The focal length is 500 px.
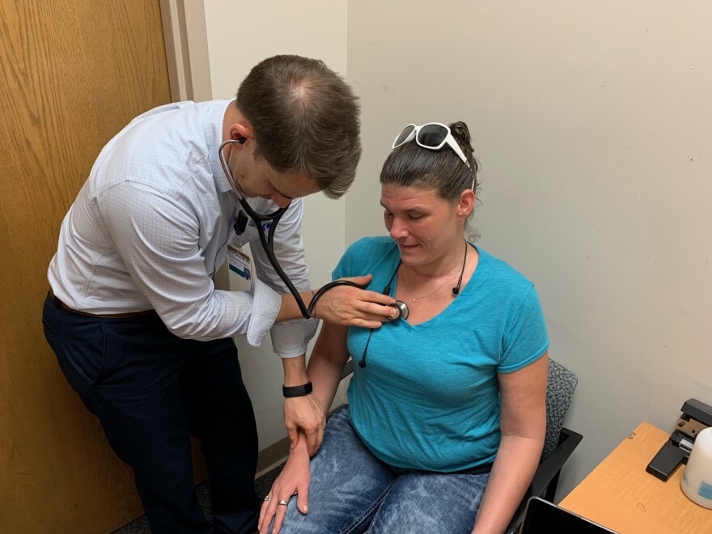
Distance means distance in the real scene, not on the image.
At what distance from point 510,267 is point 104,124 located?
1.19m

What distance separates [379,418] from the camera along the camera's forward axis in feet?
4.17

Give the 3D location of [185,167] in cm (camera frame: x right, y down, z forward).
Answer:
(-35, -20, 101)

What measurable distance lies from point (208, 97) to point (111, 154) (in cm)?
52

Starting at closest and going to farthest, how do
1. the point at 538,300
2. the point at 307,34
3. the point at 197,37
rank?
the point at 538,300 < the point at 197,37 < the point at 307,34

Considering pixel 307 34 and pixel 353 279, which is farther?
pixel 307 34

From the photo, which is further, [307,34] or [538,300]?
[307,34]

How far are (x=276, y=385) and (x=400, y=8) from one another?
1492 millimetres

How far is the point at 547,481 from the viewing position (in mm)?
1149

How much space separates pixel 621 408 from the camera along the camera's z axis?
1366 millimetres

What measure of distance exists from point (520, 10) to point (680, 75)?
43 centimetres

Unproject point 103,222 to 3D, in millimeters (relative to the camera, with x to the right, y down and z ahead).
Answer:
(-533, -95, 1043)

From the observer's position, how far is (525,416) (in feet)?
3.71

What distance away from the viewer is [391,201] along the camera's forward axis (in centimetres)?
113

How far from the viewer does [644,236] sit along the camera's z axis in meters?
1.22

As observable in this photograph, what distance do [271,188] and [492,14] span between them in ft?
2.74

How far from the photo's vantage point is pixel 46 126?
132 centimetres

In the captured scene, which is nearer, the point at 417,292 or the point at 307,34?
the point at 417,292

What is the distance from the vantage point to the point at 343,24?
1753 millimetres

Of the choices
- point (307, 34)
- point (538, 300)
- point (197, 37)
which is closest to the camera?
point (538, 300)

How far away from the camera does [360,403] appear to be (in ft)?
4.41

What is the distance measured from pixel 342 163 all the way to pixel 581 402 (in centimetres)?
103

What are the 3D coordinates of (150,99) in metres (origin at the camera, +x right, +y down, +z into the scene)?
(-0.61, -0.50, 1.48)
